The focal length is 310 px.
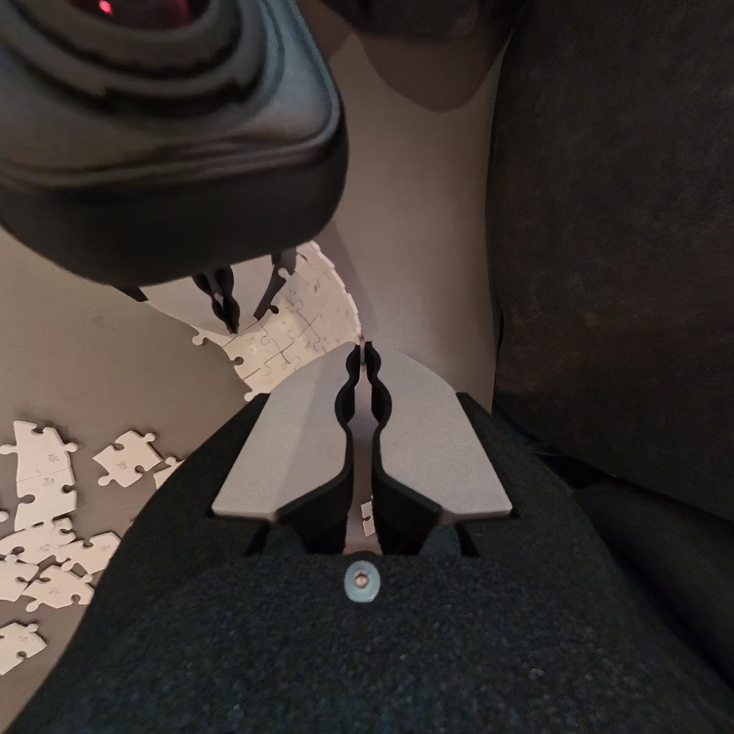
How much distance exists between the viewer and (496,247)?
8.92 inches

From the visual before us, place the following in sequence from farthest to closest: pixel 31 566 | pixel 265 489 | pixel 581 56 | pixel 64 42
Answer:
pixel 31 566, pixel 581 56, pixel 265 489, pixel 64 42

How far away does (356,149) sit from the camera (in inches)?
7.70

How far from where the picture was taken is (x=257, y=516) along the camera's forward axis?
0.062m

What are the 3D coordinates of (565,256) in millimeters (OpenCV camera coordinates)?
(122, -67, 188)

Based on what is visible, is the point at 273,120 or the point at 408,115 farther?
the point at 408,115

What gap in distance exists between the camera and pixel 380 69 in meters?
0.190

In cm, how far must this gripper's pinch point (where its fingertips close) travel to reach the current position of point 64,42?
11.9

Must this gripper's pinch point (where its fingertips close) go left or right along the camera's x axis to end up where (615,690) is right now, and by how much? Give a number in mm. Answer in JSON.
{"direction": "right", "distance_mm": 32}

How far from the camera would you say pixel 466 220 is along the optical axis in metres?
0.228

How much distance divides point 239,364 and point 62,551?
0.156m

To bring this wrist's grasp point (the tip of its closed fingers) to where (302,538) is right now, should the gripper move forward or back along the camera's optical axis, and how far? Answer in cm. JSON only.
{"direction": "back", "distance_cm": 7.3}

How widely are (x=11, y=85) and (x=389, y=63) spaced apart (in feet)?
0.764

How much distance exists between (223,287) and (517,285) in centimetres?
19.0

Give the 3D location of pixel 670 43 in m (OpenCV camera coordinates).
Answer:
(0.136, -0.145, 0.138)

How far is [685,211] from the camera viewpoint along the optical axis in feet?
0.469

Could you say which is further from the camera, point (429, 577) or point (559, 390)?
point (559, 390)

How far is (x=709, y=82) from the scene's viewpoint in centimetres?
13.0

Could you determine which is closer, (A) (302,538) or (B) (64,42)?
(B) (64,42)

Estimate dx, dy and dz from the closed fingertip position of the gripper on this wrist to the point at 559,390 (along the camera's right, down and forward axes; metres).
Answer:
(0.147, 0.028, 0.090)

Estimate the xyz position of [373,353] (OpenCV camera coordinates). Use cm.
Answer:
(0.2, -0.5, 11.6)

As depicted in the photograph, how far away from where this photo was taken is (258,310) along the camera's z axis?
0.631 ft

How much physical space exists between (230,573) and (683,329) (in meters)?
0.219

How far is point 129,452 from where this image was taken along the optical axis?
19.2cm

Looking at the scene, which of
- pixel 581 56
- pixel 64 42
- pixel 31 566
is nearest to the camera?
pixel 64 42

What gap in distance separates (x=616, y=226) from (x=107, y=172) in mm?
217

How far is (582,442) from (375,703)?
0.264 m
